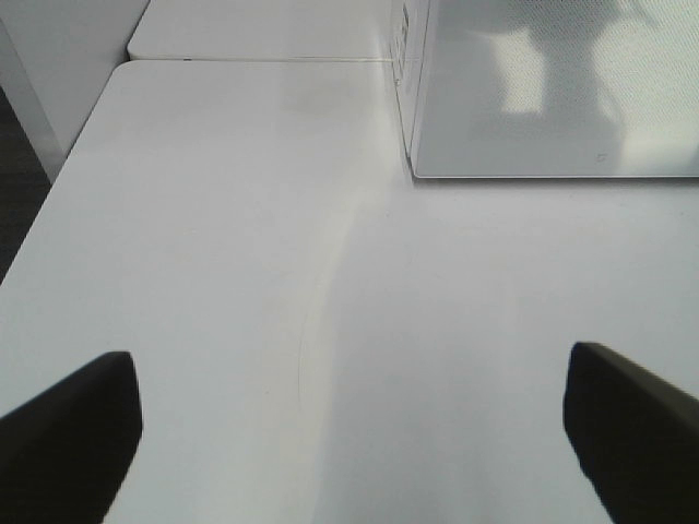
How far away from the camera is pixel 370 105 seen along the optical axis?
0.660 metres

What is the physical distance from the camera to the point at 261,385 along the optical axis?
1.315 feet

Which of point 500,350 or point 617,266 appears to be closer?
point 500,350

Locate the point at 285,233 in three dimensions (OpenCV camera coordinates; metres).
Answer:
(-0.059, -0.005, 0.510)

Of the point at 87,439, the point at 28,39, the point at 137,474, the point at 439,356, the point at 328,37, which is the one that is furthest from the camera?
the point at 328,37

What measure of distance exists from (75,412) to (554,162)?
517 mm

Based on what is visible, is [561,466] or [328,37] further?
[328,37]

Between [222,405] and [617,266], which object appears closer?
[222,405]

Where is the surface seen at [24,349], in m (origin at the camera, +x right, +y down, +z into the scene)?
(-0.249, 0.086, 0.420)

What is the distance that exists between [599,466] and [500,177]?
1.524 feet

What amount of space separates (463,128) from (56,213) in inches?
15.66

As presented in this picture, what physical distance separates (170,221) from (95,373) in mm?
436

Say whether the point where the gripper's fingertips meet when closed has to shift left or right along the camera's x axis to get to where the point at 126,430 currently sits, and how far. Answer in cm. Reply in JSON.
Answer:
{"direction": "left", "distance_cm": 4.6}

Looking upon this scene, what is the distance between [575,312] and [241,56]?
53.8cm

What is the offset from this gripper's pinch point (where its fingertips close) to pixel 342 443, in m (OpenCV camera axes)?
(-0.003, 0.109, 0.251)

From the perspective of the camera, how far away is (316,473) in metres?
0.357

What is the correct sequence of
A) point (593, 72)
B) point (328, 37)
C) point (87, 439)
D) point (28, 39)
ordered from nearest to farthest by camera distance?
point (87, 439) < point (593, 72) < point (28, 39) < point (328, 37)

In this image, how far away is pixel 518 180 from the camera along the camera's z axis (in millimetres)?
563

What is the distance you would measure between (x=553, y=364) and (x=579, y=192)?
21.1 centimetres

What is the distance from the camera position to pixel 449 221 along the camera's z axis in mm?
522

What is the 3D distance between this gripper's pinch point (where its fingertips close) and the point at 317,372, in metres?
0.297

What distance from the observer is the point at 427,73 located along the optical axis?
0.464 metres

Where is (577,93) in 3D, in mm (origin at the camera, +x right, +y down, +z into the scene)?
(202, -127, 477)

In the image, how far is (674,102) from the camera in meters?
0.485

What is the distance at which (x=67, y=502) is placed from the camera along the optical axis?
0.303 feet

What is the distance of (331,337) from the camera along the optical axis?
43.0cm

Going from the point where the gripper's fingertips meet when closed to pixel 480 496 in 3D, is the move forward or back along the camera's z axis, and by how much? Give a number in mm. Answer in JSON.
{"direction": "forward", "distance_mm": 227}
